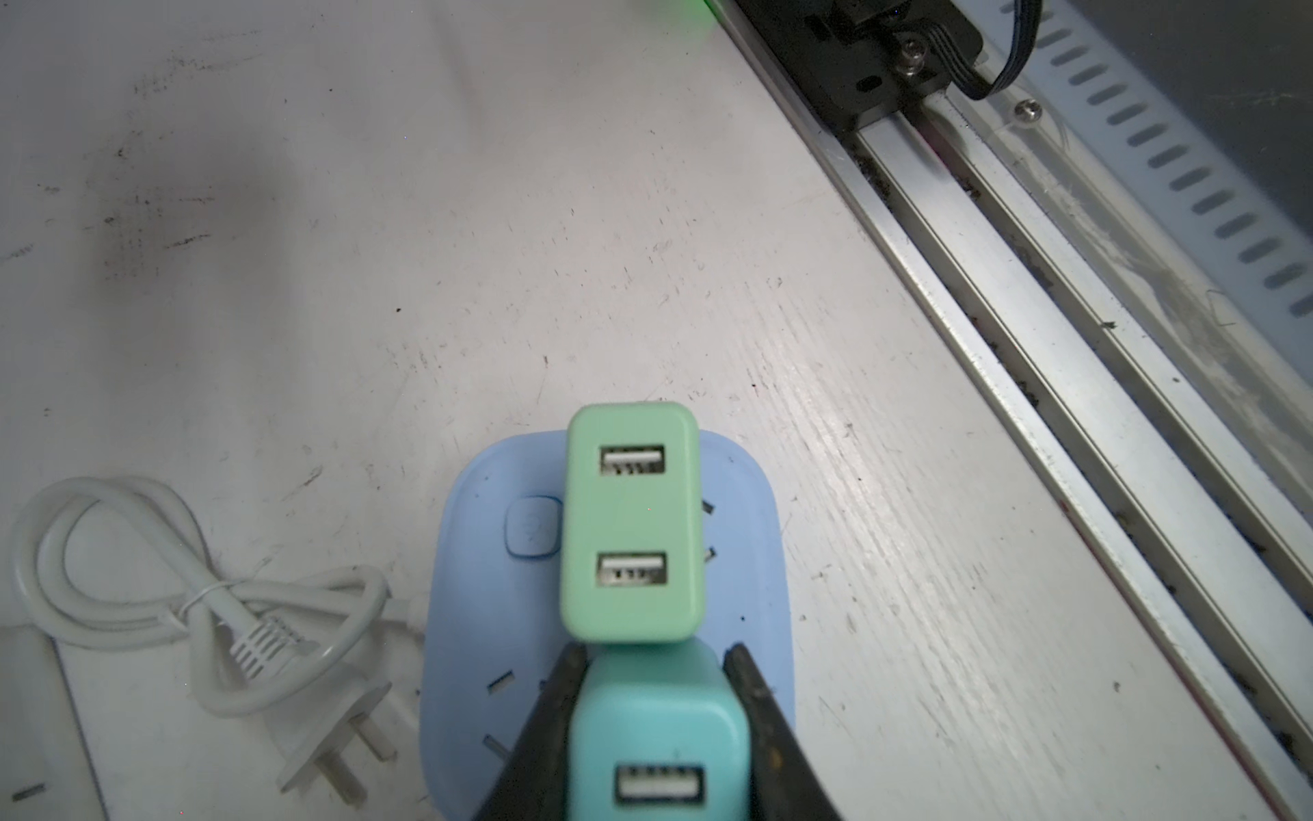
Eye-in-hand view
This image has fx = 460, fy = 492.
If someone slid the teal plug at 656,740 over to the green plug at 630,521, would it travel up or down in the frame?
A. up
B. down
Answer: A
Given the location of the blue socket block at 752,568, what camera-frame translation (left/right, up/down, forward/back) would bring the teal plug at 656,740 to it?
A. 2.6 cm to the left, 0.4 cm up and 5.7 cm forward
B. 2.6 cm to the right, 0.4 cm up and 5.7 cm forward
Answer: B
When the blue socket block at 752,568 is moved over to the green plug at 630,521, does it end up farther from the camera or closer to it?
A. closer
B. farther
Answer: A
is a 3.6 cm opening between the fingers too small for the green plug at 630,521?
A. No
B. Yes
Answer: A
